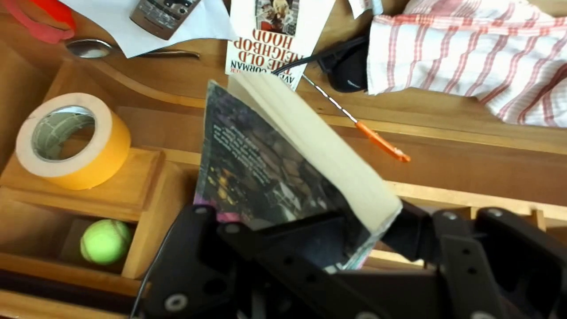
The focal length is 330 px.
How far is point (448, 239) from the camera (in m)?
0.099
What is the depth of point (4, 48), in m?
0.521
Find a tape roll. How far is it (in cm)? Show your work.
Location: (73, 111)
Opposite edges: (37, 108), (108, 179)
Size in the image = √((108 - 37)² + (179 - 108)²) = 100 px
Real size ≈ 12.7 cm
Distance = focal length · real size / size in the image = 330 · 12.7 / 100 = 41.9 cm
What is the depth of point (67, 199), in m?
0.427
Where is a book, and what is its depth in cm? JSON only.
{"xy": [278, 25], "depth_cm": 37.7}
